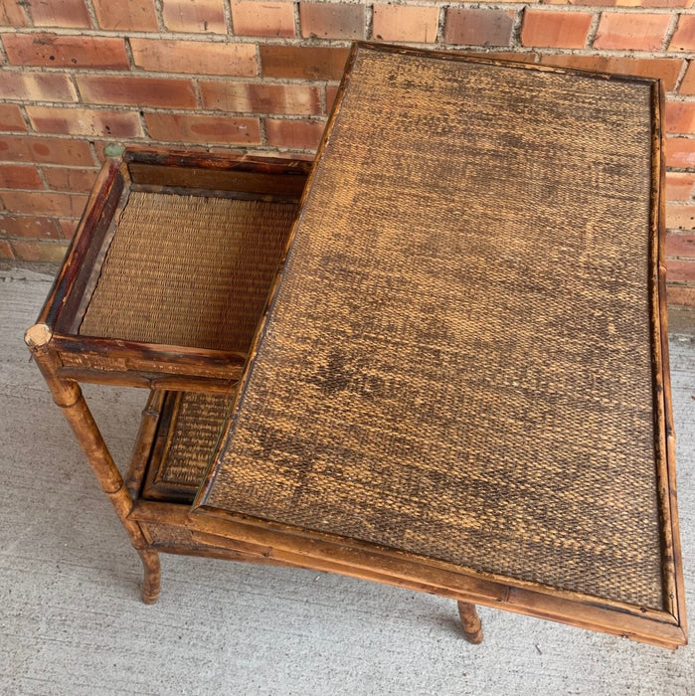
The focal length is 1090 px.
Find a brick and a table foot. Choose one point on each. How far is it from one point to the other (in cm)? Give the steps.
Brick: pixel (622, 66), depth ≈ 177.9 cm
Table foot: pixel (150, 576), depth ≈ 178.4 cm
Offset in the image plane ≈ 113.7 cm
Depth offset = 178.4 - 177.9 = 0.5 cm
Total distance = √(offset in the image plane² + depth offset²) = √(113.7² + 0.5²) = 113.7 cm
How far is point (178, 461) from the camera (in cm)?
168.0
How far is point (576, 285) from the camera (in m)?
1.319
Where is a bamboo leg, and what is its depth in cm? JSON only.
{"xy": [92, 449], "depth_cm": 154.7}
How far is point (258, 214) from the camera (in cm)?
163.1
